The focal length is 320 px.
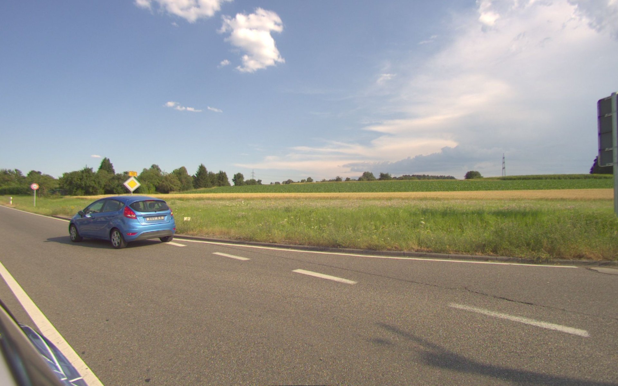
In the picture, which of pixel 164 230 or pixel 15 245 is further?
pixel 15 245

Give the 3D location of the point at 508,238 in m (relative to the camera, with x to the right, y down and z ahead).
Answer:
(5.17, 1.15, 8.11)

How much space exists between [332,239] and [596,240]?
5.90m

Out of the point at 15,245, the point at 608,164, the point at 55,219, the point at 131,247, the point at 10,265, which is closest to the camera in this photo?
the point at 10,265

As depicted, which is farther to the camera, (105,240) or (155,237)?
(105,240)

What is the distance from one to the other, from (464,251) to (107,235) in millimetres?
9430

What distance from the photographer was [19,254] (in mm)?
8096

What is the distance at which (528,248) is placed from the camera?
7.71m

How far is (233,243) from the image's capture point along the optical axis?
9.80 m

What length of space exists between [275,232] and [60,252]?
5707 millimetres

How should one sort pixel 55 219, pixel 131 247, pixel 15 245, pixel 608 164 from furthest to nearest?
pixel 55 219, pixel 608 164, pixel 15 245, pixel 131 247

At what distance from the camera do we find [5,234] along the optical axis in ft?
40.6

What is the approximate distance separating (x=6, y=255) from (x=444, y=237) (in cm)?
1117

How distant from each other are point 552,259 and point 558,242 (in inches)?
22.2

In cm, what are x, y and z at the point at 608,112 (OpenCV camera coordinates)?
(1132, -287, 1195)

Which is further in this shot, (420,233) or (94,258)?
(420,233)

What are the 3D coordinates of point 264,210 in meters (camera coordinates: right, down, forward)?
(-2.32, 1.06, 18.58)

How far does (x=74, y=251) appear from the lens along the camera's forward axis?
8565 mm

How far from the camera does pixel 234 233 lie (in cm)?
1186

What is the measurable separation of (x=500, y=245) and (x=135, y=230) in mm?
9084

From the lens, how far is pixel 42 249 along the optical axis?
884 cm

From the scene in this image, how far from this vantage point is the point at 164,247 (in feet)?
30.3

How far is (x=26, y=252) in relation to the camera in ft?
27.3
